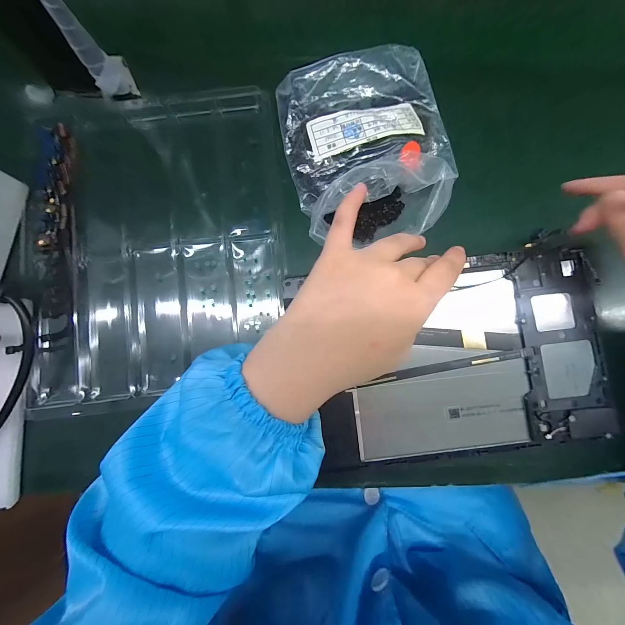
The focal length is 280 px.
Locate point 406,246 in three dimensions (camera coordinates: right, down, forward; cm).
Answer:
(6.1, -4.3, 17.9)

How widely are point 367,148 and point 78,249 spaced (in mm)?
259

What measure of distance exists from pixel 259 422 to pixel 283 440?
18 mm

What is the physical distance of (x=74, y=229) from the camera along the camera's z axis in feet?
0.771

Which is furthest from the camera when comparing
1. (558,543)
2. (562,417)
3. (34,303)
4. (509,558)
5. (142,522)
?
(558,543)

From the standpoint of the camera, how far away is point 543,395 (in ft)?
0.687

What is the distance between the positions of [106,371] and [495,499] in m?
0.446

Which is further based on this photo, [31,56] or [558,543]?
[558,543]

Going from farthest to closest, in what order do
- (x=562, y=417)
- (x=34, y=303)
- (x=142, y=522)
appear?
1. (x=34, y=303)
2. (x=562, y=417)
3. (x=142, y=522)

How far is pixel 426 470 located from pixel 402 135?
28.1 centimetres

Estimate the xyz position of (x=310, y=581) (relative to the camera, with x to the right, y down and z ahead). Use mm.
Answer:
(-2, 259, 266)

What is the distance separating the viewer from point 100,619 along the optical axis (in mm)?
146

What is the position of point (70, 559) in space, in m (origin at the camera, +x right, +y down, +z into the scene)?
(-0.145, 0.148, 0.165)

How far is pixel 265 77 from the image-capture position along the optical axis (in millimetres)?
456

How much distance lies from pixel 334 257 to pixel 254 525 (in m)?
0.149

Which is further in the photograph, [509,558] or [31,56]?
[509,558]

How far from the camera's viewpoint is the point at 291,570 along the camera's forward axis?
286mm

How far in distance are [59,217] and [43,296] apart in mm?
71

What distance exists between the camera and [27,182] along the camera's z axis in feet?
0.792

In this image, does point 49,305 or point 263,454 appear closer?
point 263,454

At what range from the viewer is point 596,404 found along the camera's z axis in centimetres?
21.0

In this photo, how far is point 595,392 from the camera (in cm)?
21.2

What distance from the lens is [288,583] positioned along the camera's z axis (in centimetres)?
27.1
